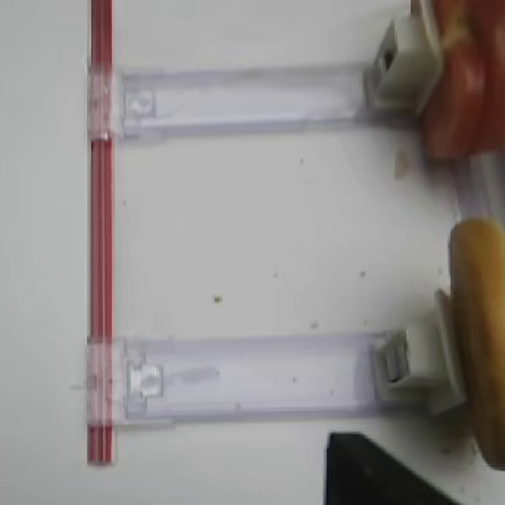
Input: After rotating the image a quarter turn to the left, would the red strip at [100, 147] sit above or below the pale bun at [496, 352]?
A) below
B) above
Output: A)
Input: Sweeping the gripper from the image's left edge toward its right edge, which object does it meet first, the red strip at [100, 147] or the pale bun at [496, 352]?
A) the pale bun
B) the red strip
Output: B)
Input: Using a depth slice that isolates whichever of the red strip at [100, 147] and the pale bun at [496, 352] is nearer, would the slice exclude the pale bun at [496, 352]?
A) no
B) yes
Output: A)
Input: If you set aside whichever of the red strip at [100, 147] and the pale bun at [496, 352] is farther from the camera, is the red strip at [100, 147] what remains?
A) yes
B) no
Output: B)
